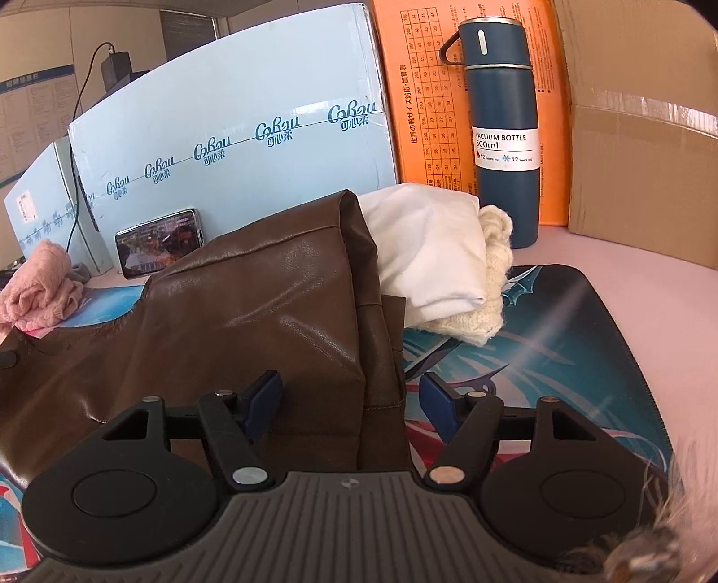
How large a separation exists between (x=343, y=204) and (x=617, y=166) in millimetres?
290

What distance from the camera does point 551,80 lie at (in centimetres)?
24.6

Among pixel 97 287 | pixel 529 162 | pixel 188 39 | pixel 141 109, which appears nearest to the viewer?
pixel 529 162

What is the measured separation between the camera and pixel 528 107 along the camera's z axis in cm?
22.9

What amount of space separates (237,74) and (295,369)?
35.7 cm

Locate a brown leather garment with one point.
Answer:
(251,314)

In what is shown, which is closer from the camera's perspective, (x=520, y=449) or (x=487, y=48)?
(x=520, y=449)

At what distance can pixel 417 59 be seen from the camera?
0.287 meters

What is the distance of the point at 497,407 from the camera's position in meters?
0.085

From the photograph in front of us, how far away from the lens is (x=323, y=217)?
15.5 cm

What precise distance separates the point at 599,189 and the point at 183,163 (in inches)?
19.27

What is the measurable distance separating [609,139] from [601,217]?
3.42 inches

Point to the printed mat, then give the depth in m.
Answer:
(561,358), 0.171 m

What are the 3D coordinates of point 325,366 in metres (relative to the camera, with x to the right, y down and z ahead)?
(-0.009, 0.027, 0.133)

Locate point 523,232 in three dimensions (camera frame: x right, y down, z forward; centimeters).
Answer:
(17.3, -6.6, 29.3)

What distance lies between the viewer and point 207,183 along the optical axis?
1.265 ft

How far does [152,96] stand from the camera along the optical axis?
0.322 m

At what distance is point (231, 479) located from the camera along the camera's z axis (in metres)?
0.053

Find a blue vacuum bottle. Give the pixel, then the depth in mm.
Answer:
(502, 130), 245 mm

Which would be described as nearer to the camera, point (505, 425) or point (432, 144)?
point (505, 425)
